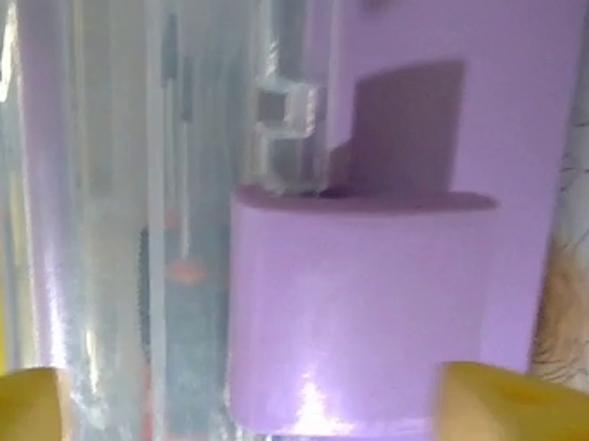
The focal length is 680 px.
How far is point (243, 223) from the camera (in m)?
0.117
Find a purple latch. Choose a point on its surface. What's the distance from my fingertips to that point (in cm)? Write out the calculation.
Where the fingertips would meet: pixel (252, 396), depth ~ 9.3 cm
Purple latch: pixel (361, 294), depth ~ 11.7 cm
Forward = object depth - fingertip depth = 11.7 - 9.3 = 2.4 cm
Right of the fingertips ~ 1.9 cm
Down from the fingertips ~ -0.9 cm
Straight-line distance = sqrt(forward**2 + right**2 + down**2) = sqrt(2.4**2 + 1.9**2 + (-0.9)**2) = 3.2 cm
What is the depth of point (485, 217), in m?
0.120
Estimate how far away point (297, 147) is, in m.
0.121
